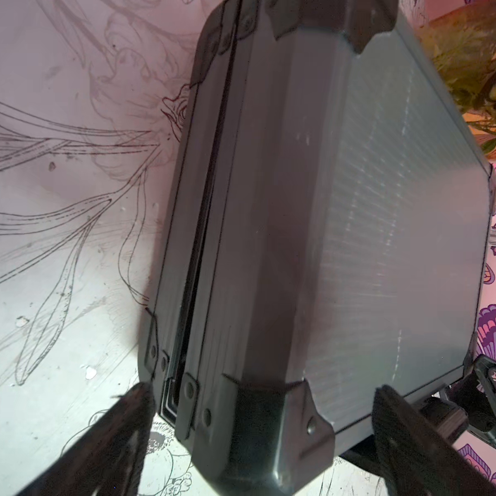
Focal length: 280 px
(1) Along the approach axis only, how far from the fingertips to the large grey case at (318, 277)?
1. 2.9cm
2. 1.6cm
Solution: 1
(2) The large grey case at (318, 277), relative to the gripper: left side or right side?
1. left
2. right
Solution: 2
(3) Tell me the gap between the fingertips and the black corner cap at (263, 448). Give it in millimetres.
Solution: 18mm
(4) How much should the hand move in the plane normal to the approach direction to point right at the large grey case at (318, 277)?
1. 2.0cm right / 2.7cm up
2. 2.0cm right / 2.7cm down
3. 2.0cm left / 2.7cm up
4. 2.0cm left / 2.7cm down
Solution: 1
